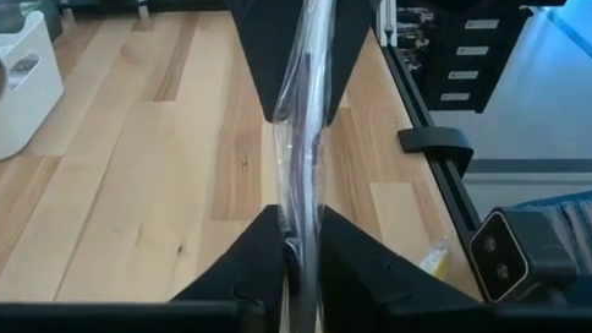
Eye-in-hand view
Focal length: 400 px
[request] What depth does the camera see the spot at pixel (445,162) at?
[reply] 34.7 cm
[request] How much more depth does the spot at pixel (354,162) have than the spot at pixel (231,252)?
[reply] 26.9 cm
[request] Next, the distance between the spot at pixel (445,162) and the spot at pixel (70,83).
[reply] 39.4 cm
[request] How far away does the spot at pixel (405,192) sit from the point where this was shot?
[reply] 32.2 cm
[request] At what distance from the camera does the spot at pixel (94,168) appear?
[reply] 32.9 cm
